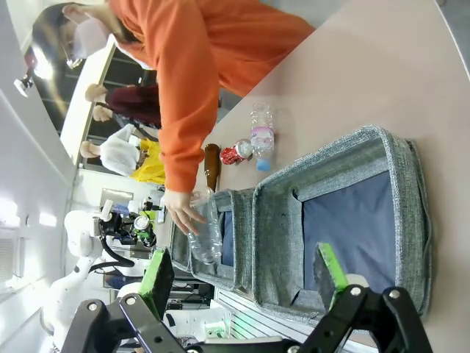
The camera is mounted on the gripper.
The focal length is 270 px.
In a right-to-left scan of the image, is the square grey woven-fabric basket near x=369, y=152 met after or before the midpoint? Before
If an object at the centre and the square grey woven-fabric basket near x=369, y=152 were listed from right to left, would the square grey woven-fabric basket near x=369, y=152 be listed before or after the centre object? Before
